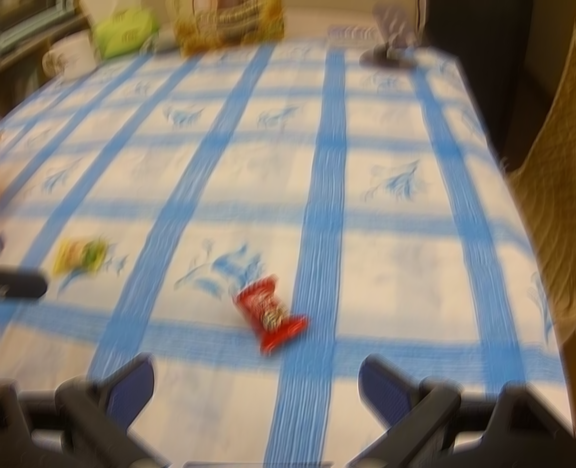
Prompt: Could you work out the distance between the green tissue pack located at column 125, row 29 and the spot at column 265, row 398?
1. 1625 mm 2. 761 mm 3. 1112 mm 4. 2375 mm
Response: 2

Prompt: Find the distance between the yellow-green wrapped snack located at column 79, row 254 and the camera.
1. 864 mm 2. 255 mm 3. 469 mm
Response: 2

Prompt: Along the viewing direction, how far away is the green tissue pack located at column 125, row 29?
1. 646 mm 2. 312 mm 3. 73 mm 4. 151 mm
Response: 1

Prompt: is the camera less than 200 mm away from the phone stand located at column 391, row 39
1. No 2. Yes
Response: 1

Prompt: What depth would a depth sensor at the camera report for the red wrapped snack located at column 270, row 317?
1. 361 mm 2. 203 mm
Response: 2

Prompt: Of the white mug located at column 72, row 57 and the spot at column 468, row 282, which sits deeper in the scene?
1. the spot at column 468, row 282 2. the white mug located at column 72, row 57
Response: 2

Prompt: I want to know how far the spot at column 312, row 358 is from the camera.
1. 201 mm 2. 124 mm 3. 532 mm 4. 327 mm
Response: 1

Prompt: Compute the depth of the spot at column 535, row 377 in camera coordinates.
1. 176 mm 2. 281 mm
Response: 1

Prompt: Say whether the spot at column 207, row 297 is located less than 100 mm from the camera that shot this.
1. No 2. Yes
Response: 1

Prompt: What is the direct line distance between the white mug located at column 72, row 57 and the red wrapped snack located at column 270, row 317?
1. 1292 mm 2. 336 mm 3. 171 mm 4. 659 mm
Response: 4

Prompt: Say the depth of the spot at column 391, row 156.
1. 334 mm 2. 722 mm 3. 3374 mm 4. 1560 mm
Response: 1

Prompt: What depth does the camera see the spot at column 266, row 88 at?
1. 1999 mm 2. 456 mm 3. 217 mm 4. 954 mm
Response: 2

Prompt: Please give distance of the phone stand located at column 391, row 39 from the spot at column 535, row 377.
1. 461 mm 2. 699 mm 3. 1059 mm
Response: 1

